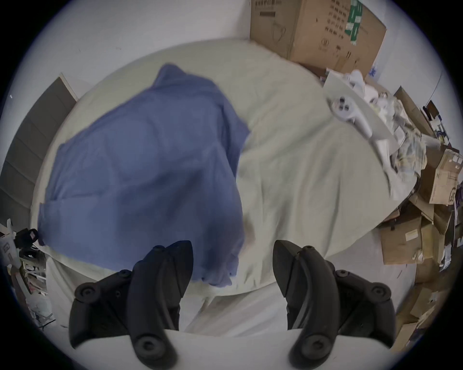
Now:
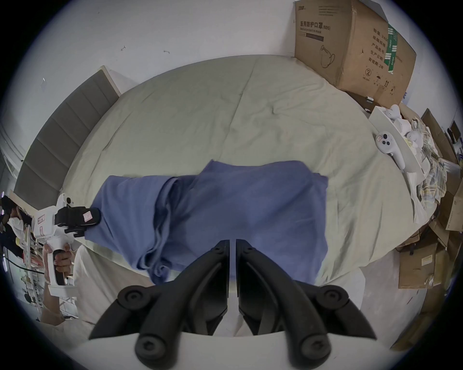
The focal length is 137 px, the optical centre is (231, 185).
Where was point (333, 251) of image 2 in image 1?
[259, 247]
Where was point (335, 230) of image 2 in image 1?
[258, 219]
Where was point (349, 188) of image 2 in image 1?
[283, 160]
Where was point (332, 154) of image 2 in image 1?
[262, 121]
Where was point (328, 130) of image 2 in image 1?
[262, 97]
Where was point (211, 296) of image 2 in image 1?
on the gripper
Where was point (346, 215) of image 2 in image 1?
[277, 196]
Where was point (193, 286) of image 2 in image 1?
on the gripper
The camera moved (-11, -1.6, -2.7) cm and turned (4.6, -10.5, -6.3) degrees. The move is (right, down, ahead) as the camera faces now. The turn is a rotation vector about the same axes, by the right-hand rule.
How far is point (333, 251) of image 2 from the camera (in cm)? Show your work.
In image 1: (259, 247)
Lens distortion: too large to triangulate
Depth by eye: about 15.4 cm
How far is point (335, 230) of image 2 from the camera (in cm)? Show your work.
In image 1: (258, 219)
Lens distortion: too large to triangulate
Depth by eye: about 16.6 cm
